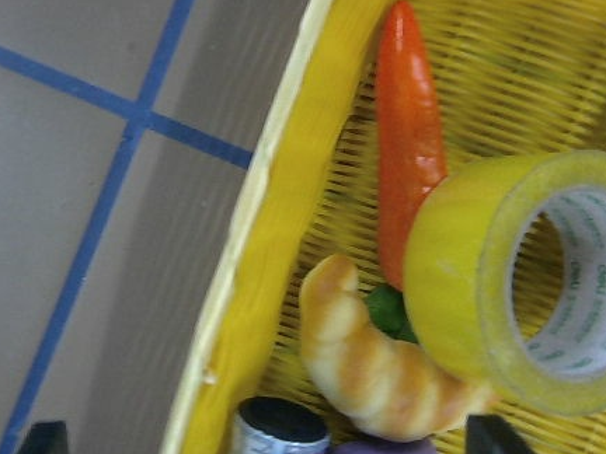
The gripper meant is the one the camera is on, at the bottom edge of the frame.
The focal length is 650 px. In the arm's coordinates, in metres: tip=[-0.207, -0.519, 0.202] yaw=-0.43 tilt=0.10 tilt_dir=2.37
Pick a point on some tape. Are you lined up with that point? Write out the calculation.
Tape: pixel (596, 345)
Where the gripper would land: (272, 285)
Gap right in the image ~ 0.146 m
Gap up in the image ~ -0.022 m
Image right, in the arm's axes = (cos(yaw), sin(yaw)) = (cos(-0.43), sin(-0.43)) = (0.909, -0.417)
Image up, in the arm's axes = (-sin(yaw), cos(yaw)) = (0.417, 0.909)
Move = gap right * image right + gap up * image up = 0.146 * (0.909, -0.417) + (-0.022) * (0.417, 0.909) = (0.124, -0.081) m
Target = tip + move = (-0.207, -0.519) + (0.124, -0.081) = (-0.083, -0.600) m
Distance to move = sqrt(0.124**2 + (-0.081)**2) = 0.148 m
Lined up (within 0.02 m)? 0.148 >= 0.02, so no
